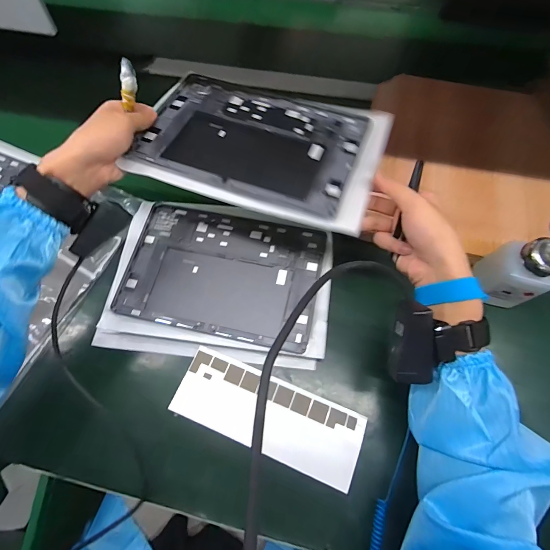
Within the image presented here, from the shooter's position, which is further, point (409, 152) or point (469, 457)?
point (409, 152)

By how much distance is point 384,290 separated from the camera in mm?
417

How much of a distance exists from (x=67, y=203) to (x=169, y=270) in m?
0.144

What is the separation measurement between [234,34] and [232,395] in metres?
1.287

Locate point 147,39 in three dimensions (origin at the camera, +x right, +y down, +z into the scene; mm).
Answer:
(-436, -802, 1058)

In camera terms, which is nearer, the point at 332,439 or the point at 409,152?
the point at 332,439

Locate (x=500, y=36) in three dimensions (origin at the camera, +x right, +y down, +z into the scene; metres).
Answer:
(0.506, -0.534, 0.696)

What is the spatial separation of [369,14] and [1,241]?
94.6 cm

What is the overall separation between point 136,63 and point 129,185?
337mm

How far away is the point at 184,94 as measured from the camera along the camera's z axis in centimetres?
41.2

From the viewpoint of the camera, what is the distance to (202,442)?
0.355 m

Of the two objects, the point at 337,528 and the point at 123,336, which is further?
the point at 123,336

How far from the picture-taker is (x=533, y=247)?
0.326 m

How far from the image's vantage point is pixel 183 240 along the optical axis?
43.7cm

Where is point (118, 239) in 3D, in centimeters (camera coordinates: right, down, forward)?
(-23.2, -5.3, 46.0)

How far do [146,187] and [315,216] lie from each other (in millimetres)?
336

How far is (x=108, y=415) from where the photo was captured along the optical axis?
38.7 centimetres

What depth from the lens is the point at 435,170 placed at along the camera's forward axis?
0.484m

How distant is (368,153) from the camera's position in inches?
14.31

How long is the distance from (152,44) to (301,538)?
1.388 meters

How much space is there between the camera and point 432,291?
29.1 centimetres

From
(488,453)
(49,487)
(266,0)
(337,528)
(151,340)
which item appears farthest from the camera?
(266,0)

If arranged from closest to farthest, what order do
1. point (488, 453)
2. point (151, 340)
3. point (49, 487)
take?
point (488, 453) → point (151, 340) → point (49, 487)
